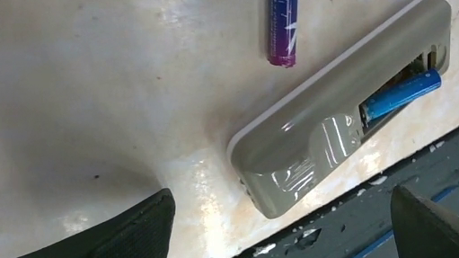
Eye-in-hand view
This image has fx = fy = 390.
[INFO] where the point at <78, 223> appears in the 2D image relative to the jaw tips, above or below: below
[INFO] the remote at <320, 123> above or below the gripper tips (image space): above
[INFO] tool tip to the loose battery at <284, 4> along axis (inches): 1.8
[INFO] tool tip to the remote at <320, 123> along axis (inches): 1.1
